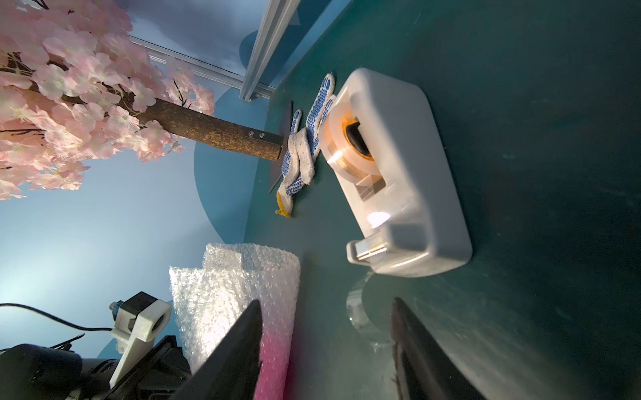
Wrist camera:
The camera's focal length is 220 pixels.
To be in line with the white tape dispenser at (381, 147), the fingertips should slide 3cm right.
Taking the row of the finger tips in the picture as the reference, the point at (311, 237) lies above it.
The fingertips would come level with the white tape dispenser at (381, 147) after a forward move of 5cm.
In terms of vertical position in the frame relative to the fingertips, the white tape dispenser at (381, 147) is further up.
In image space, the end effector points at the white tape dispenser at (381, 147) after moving up.
